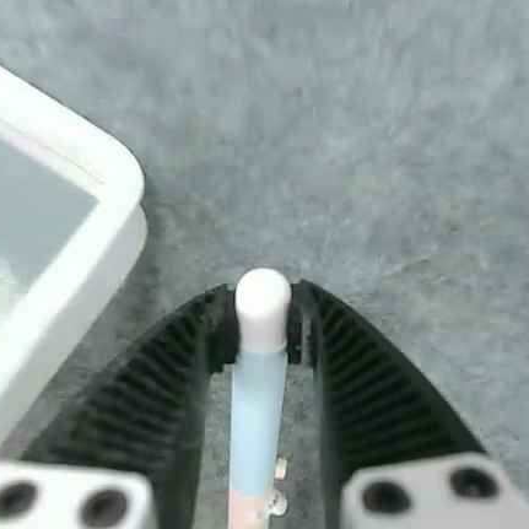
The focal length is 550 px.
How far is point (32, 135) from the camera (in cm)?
18.6
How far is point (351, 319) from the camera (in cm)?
11.9
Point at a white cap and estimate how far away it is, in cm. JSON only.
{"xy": [263, 306], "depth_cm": 12.4}
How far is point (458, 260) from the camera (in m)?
0.19
